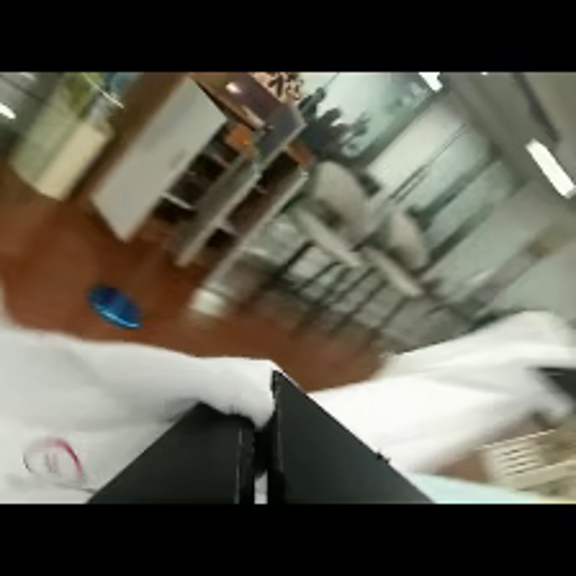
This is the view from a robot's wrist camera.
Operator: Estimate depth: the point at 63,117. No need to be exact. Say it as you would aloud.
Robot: Two hundred thirty-one centimetres.
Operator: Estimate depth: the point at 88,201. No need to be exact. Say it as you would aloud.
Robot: Two hundred fifty-four centimetres.
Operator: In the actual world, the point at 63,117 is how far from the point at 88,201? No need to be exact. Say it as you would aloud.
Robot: Thirty-six centimetres.
